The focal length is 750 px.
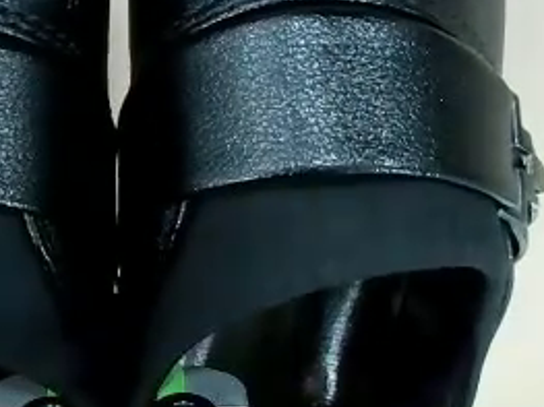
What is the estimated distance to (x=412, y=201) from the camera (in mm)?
106

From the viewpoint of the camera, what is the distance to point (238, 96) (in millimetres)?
105

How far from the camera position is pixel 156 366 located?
10.4 centimetres

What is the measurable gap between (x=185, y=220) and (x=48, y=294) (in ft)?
0.072

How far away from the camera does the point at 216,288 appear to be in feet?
0.331

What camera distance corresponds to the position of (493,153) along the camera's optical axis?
115 millimetres

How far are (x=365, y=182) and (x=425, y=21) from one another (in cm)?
2.8

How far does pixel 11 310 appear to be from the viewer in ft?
0.302

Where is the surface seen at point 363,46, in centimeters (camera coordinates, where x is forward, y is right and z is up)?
(10.6, 1.3, 2.2)

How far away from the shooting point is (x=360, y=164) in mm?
104

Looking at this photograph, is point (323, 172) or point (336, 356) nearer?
point (323, 172)

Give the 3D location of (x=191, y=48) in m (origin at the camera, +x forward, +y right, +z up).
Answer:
(0.108, -0.012, 0.023)

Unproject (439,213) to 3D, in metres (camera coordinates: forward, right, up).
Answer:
(0.108, 0.024, -0.002)

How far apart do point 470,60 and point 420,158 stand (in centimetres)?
2.0

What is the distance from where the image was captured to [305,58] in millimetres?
104

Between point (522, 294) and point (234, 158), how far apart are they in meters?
0.271

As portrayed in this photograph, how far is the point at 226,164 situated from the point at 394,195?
0.024 m

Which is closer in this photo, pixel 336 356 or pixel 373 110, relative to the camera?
pixel 373 110

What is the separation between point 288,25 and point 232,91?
0.012 m

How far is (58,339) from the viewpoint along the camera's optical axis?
96 millimetres
